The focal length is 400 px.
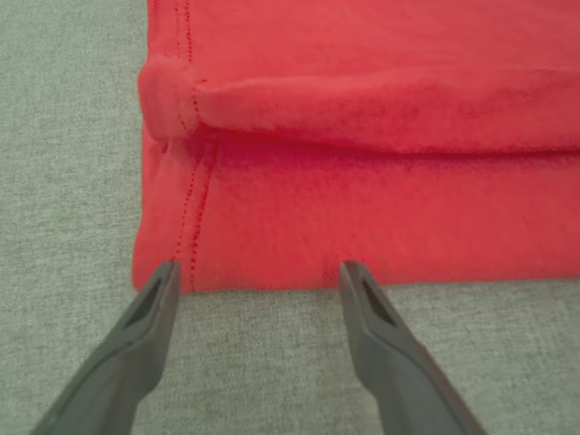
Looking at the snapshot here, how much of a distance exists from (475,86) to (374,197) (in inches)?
1.70

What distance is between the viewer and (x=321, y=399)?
10.6 centimetres

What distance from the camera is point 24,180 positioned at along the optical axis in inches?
5.41

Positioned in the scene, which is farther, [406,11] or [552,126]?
[406,11]

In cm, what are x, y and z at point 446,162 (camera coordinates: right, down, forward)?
(5.0, -1.8, 13.3)

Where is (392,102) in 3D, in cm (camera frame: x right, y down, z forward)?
(2.9, -3.3, 11.8)

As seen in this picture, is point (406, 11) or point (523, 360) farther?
point (406, 11)

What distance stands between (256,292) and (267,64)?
0.09 metres

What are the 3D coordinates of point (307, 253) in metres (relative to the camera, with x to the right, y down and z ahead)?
(0.005, 0.011, 0.120)

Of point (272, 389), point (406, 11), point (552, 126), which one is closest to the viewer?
point (272, 389)

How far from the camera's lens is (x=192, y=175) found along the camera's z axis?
0.13 m

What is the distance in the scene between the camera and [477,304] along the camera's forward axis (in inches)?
4.66

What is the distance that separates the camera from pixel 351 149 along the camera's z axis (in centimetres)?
13.3

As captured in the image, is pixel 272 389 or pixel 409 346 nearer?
pixel 409 346

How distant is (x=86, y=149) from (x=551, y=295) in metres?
0.16

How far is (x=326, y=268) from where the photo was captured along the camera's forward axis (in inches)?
4.69

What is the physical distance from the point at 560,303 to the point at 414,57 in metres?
0.10

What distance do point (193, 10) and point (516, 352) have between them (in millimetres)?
172

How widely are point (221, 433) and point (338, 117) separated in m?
0.09

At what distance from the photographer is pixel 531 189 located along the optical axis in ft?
0.43

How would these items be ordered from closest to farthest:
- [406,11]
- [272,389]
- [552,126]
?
1. [272,389]
2. [552,126]
3. [406,11]

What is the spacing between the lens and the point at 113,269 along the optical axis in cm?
12.1

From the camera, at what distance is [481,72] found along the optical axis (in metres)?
0.12
